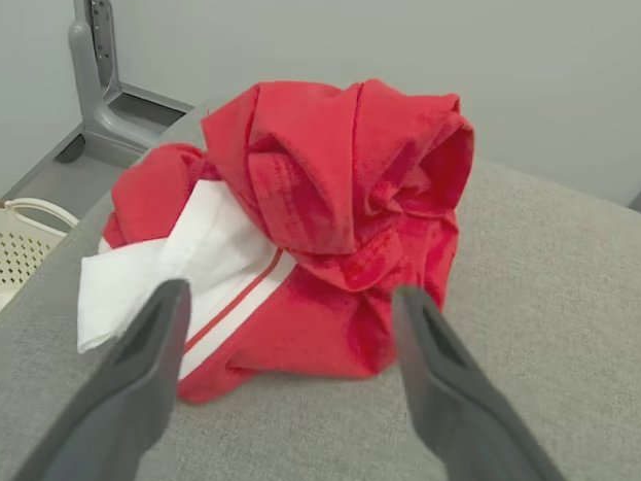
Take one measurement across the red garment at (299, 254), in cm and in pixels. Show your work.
Actual size ≈ 15.6 cm
Endpoints: (273, 82), (317, 374)
Size in pixels = √((317 - 273)² + (374 - 82)²) = 295 px
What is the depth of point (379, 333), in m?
0.28
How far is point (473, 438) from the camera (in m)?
0.07
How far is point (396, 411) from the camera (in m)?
0.29
